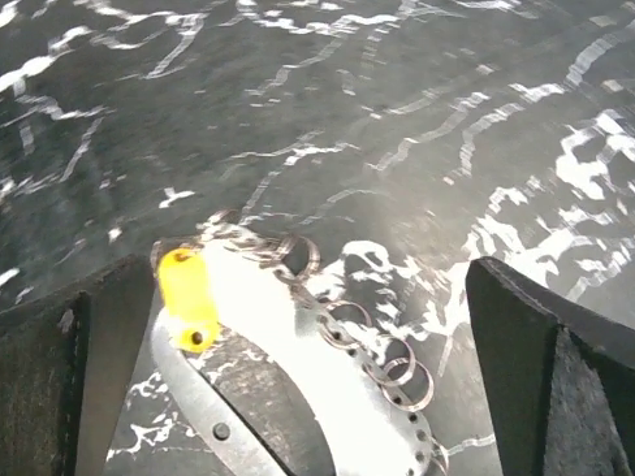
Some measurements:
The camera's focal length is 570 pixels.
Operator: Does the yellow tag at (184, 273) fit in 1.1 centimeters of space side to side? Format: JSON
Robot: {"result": false}
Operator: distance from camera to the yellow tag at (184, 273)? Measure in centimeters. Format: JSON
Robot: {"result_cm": 26.7}
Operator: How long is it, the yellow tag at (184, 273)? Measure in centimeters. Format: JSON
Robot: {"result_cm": 5.0}
